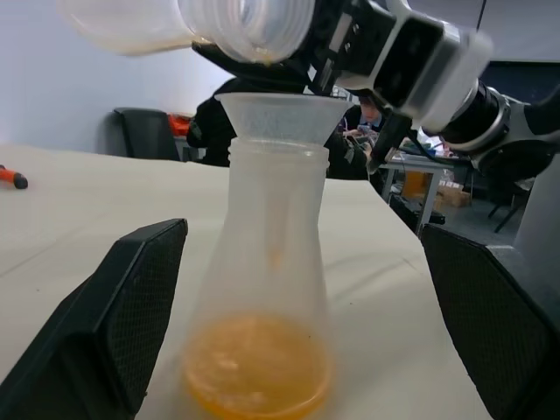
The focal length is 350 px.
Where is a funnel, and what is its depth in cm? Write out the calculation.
Location: (294, 118)
Endpoints: (226, 113), (338, 121)
Apparent size = sqrt((338 - 226)^2 + (121 - 113)^2) = 112 px
Actual size: about 4.6 cm
Distance = focal length * actual size / apparent size = 350 * 4.6 / 112 = 14.4 cm
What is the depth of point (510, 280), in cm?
6.4
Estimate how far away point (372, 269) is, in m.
0.373
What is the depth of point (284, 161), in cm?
13.5
